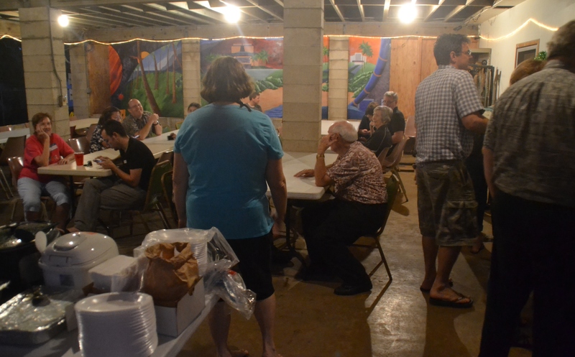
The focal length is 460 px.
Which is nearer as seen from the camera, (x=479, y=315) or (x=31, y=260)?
(x=31, y=260)

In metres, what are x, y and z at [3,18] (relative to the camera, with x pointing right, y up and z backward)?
(-6.65, 3.76, -10.68)

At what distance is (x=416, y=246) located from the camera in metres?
4.31

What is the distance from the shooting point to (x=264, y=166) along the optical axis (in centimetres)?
198

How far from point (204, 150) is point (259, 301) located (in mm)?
783

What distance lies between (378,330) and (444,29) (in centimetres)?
934

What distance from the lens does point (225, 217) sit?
196cm

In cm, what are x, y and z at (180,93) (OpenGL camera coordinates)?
(-280, 221, -1186)

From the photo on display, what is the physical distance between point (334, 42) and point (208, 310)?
9.92 m

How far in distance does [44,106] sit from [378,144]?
5361 mm

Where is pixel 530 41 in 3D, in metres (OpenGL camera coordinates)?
(3.64, 2.06, -6.82)

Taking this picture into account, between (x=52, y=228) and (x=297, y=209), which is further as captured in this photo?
(x=297, y=209)

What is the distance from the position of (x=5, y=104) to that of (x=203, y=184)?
1208cm

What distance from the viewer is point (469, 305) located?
307 centimetres

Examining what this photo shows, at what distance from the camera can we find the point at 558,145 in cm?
170

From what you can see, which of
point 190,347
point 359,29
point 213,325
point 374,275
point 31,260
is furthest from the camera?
point 359,29

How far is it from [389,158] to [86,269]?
4.83m

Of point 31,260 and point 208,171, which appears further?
point 208,171

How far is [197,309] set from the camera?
142 centimetres

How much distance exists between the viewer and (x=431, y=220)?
301cm

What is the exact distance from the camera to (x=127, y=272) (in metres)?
1.29

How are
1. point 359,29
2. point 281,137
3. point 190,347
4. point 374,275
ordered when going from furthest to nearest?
point 359,29
point 281,137
point 374,275
point 190,347

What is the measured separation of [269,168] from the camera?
202 cm
